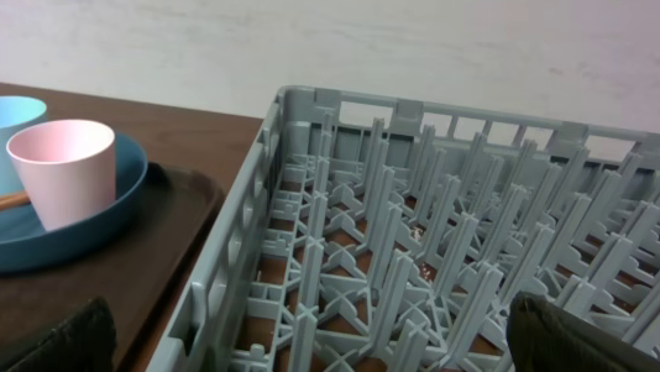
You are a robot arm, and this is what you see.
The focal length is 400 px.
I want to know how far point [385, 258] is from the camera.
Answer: 31cm
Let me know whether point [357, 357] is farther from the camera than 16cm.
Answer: yep
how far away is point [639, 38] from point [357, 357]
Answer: 54cm
